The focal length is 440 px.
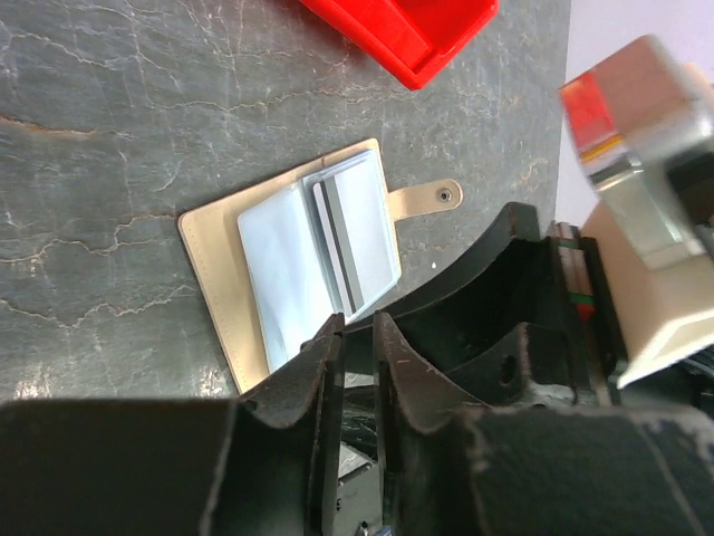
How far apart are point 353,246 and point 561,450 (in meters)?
0.241

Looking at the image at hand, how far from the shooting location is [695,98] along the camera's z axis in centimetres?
7.9

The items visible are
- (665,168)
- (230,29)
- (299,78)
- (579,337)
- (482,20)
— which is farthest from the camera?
(482,20)

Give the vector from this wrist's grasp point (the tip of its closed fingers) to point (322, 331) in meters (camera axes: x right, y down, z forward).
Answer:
(-0.010, -0.002, -0.021)

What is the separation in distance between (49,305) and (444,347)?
0.486 feet

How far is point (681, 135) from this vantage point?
78 mm

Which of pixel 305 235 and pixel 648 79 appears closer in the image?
pixel 648 79

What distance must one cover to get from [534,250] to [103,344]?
160 mm

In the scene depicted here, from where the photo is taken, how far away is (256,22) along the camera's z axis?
0.693 feet

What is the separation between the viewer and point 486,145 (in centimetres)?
47.4

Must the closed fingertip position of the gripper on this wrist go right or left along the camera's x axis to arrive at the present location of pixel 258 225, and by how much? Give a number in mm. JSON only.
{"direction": "left", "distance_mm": 49}

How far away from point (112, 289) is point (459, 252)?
327 mm

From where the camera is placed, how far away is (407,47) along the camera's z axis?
25.3 centimetres

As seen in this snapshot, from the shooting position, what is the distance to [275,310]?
22.8 cm

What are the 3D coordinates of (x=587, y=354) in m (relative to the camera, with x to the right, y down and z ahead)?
(0.058, 0.022, 0.112)

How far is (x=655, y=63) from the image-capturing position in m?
0.091

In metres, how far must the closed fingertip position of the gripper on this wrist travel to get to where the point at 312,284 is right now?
0.102

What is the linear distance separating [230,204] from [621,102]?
162mm

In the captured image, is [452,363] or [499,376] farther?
[452,363]

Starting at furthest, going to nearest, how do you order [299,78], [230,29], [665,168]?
[299,78]
[230,29]
[665,168]

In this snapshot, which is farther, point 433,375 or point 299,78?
point 299,78

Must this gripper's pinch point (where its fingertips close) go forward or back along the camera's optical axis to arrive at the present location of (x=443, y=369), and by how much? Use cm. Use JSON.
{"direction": "forward", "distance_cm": 4.6}

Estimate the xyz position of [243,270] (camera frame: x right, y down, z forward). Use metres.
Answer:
(-0.059, 0.001, 0.213)

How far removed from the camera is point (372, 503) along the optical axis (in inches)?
12.89

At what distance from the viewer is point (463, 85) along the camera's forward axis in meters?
0.413

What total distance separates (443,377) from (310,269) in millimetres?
161

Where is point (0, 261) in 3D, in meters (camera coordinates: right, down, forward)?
(-0.115, -0.002, 0.137)
